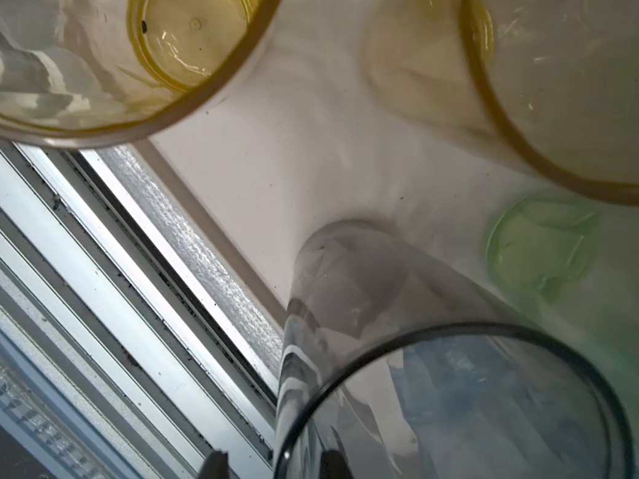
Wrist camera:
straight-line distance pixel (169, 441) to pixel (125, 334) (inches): 2.9
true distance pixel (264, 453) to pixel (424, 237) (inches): 6.5
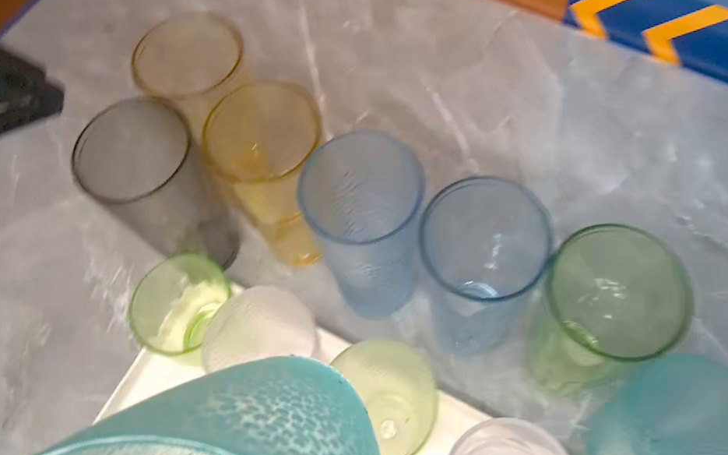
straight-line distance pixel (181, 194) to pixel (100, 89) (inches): 11.9
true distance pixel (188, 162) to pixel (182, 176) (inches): 0.4
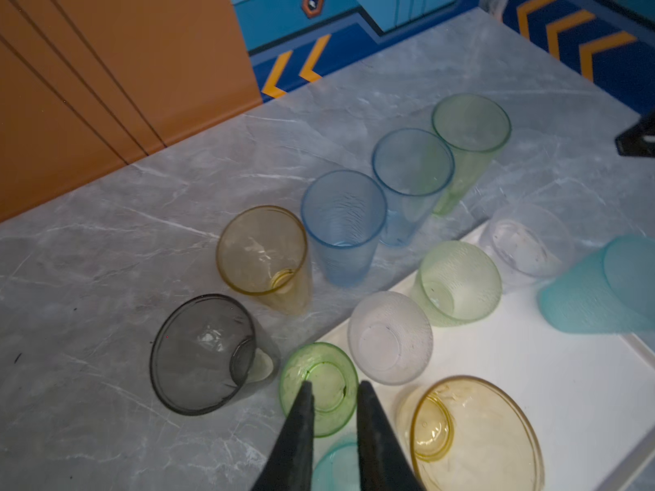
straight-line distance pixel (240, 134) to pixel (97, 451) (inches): 18.0
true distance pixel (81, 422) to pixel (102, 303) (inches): 5.3
